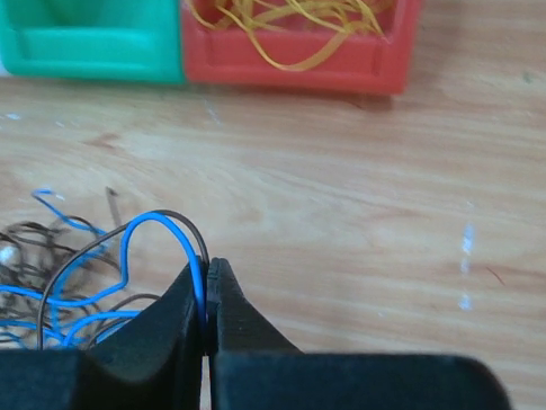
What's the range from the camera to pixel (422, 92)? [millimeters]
Estimated at 284 mm.
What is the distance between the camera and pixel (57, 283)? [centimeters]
25.8 cm or so.
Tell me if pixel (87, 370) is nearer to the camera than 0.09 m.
yes
